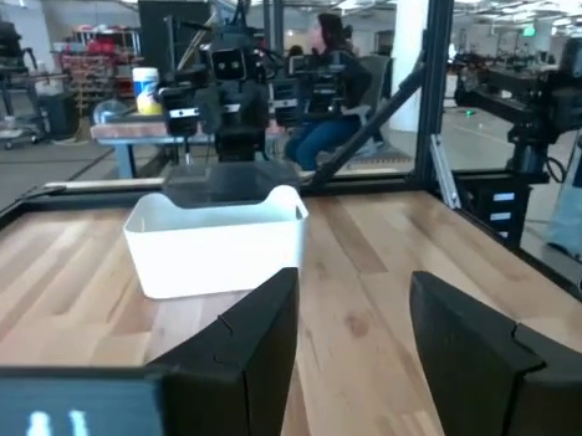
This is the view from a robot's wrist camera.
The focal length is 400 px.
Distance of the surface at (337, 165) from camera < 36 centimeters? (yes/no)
no

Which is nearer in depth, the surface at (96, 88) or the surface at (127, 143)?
I'd say the surface at (127, 143).

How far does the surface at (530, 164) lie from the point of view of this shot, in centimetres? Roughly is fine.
79 centimeters, roughly.

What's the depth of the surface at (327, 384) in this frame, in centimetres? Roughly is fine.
The camera is 32 centimeters from the surface at (327, 384).

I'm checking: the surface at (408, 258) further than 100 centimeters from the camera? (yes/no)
no

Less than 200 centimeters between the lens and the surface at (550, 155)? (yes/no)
yes

